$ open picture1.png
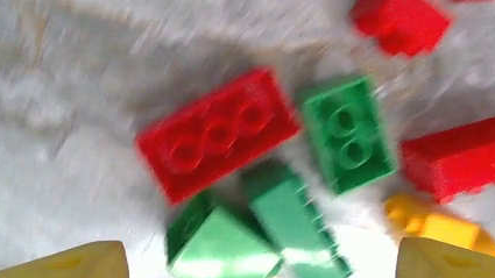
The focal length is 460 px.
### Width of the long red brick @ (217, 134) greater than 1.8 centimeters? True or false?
True

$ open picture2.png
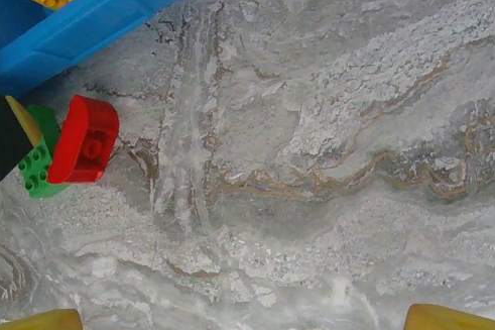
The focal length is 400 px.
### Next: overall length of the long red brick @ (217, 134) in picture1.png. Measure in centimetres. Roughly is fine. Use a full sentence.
Lengthwise, the long red brick @ (217, 134) in picture1.png comes in at around 6 centimeters.

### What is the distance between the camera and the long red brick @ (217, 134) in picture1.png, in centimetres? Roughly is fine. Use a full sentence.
The camera is separated from the long red brick @ (217, 134) in picture1.png by 19 centimeters.

